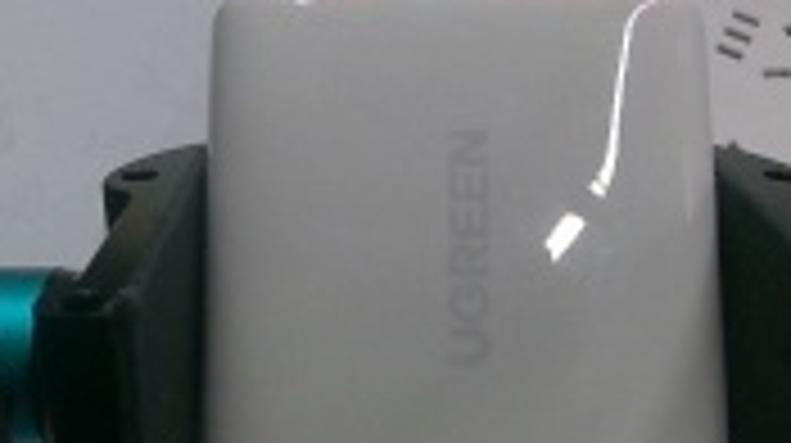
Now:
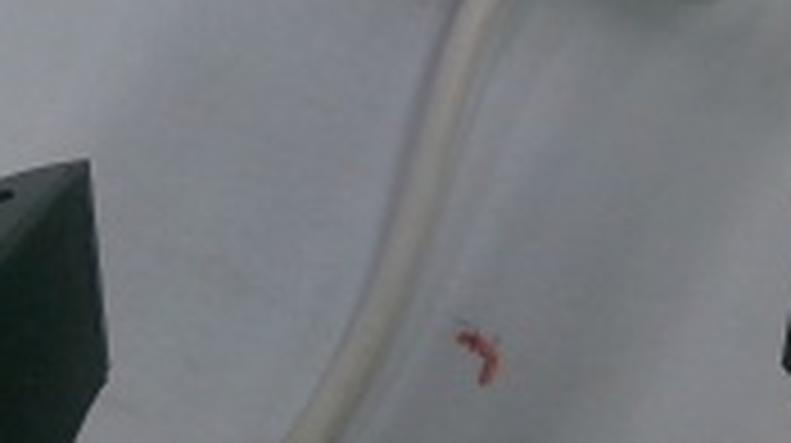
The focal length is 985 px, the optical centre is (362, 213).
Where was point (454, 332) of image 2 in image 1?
out of view
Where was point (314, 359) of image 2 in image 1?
out of view
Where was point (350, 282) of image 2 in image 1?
out of view
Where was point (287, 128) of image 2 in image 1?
out of view
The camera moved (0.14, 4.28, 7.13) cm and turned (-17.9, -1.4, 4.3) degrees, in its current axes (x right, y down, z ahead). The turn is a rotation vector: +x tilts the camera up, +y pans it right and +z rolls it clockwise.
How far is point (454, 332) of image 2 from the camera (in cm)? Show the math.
Same point in image 1: out of view, so can't triangulate
Depth ≈ 19.4 cm
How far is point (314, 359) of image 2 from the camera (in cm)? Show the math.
Same point in image 1: out of view, so can't triangulate
Depth ≈ 19.7 cm
